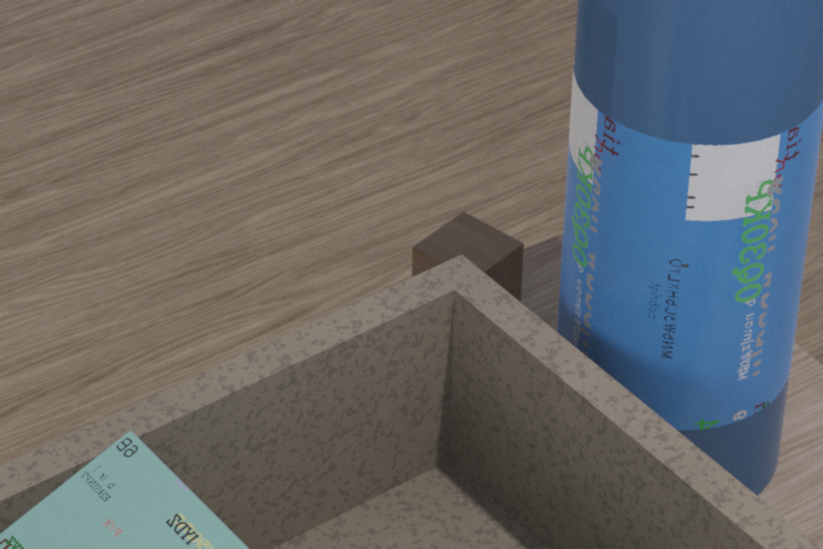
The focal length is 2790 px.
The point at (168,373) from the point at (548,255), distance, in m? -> It comes to 1.00 m.
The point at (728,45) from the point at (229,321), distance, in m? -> It comes to 1.27 m.
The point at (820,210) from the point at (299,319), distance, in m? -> It comes to 0.42 m.
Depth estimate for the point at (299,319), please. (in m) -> It's about 2.03 m away.
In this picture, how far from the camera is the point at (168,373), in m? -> Somewhere near 1.98 m.
